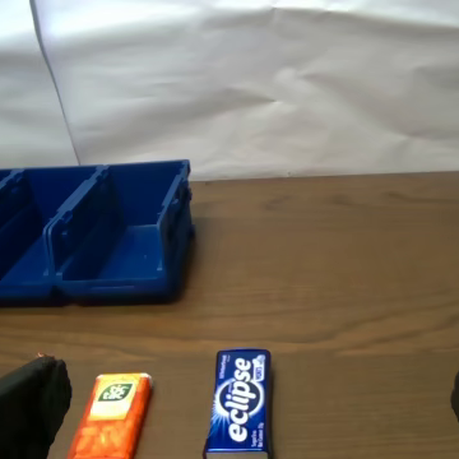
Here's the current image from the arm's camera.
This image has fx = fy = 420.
Query: Looking at the gripper, is the blue three-compartment tray near (75,231) off to its left or its right?
(a) right (b) left
Result: b
Query: For pointing straight at the dark blue mint box near (239,439), is the needed shift up or down in the camera frame?
(a) down (b) up
Result: a
Query: What's the distance from my viewpoint to the dark blue mint box near (239,439)?
(a) 12.0 centimetres (b) 24.2 centimetres
Result: b
Query: Could you tell me how far to the left or right the dark blue mint box near (239,439) is from the fingers?
Result: left 1.6 centimetres
Query: Camera distance of the blue three-compartment tray near (75,231)?
(a) 10.8 centimetres (b) 20.5 centimetres (c) 38.8 centimetres (d) 73.3 centimetres
Result: c
